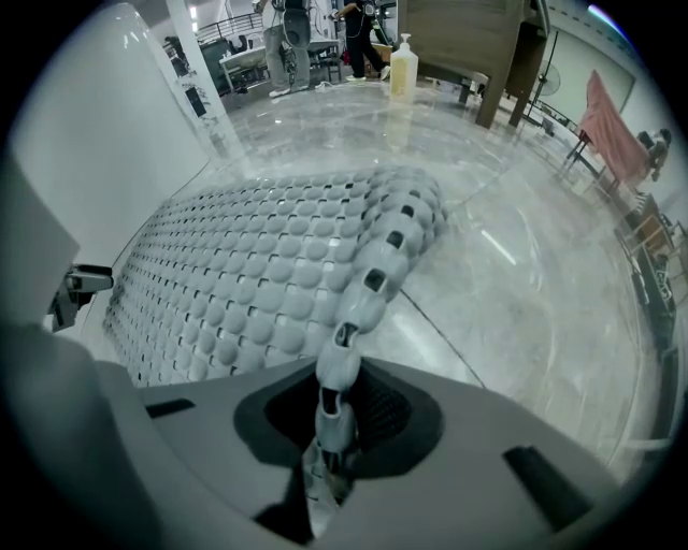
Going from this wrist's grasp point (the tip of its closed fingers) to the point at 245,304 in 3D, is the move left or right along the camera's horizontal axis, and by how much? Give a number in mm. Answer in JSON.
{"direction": "left", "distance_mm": 83}

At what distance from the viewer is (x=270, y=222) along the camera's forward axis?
0.557 feet

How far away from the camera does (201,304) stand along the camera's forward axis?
133 mm

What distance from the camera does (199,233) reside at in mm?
181

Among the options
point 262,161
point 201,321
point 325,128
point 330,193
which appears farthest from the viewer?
point 325,128

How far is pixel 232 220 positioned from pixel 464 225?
282mm

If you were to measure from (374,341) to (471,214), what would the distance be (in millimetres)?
182

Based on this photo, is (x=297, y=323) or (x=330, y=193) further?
(x=330, y=193)

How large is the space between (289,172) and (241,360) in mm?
259

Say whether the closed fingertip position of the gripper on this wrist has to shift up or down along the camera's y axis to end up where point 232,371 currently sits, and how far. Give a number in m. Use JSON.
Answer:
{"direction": "down", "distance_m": 0.026}

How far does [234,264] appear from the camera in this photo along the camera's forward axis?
5.89 inches

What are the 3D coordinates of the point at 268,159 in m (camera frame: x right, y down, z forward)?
(-0.153, -0.231, 0.258)

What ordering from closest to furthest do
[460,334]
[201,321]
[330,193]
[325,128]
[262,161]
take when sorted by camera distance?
[460,334] → [201,321] → [330,193] → [262,161] → [325,128]

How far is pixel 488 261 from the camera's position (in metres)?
0.127

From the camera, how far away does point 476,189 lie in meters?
0.176

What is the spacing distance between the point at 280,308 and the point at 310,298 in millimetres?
27

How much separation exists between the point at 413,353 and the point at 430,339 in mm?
16

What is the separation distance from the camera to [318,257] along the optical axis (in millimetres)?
143

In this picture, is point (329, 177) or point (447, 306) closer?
point (447, 306)

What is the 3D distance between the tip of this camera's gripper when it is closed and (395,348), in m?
0.042

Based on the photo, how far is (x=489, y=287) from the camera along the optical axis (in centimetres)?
11.6

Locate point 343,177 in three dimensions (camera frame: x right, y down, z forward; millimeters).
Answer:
(-3, -129, 191)

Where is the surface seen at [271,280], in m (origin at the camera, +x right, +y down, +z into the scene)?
(-0.067, 0.004, 0.137)

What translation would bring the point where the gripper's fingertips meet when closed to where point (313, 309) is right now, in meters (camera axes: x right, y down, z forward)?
(-0.018, -0.027, 0.016)

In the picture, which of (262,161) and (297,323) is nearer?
(297,323)

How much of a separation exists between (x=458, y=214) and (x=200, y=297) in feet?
0.981

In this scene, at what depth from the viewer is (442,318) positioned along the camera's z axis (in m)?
0.109
